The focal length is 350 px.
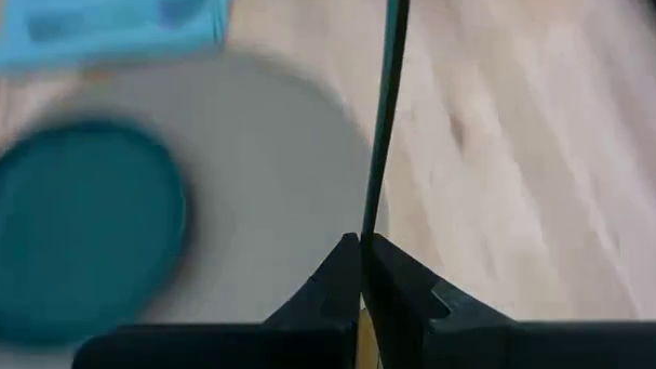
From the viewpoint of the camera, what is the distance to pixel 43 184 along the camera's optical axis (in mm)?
310

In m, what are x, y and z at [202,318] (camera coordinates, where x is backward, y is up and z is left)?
(-0.278, -0.107, 0.100)

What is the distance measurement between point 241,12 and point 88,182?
9.14 inches

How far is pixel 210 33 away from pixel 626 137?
40.9 centimetres

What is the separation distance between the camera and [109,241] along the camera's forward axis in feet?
0.955

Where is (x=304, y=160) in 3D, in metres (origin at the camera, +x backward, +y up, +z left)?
(-0.318, 0.022, 0.022)

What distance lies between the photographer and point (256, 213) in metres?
0.304

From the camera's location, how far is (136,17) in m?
0.378

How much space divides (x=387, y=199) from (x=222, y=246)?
0.481ft

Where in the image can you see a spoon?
(388,97)

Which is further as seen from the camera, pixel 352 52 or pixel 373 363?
pixel 352 52

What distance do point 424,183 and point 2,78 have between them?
451mm

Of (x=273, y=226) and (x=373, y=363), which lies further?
(x=273, y=226)

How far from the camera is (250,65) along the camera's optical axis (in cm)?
35.6

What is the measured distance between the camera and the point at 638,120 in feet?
1.029

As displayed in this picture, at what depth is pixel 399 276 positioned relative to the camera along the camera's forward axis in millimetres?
74

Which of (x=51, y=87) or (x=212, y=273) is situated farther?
(x=51, y=87)

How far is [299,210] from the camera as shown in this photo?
303 mm
